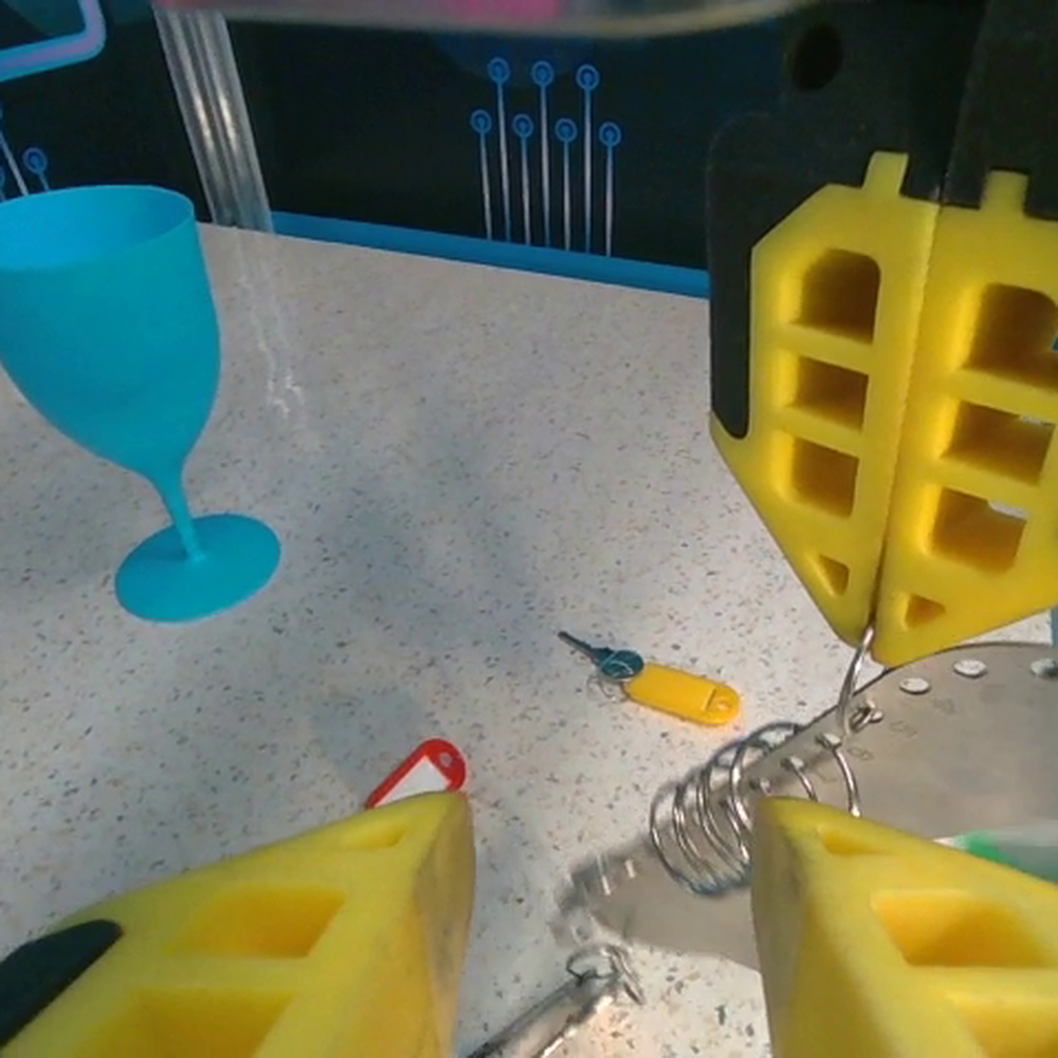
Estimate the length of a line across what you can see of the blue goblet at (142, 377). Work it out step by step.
True size ≈ 18.3 cm
Edges: (46, 193), (254, 592)
Apparent size = √((254 − 46)² + (592 − 193)²) = 450 px
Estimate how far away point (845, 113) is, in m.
0.082
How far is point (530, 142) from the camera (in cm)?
68.5
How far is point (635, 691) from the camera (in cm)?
34.8
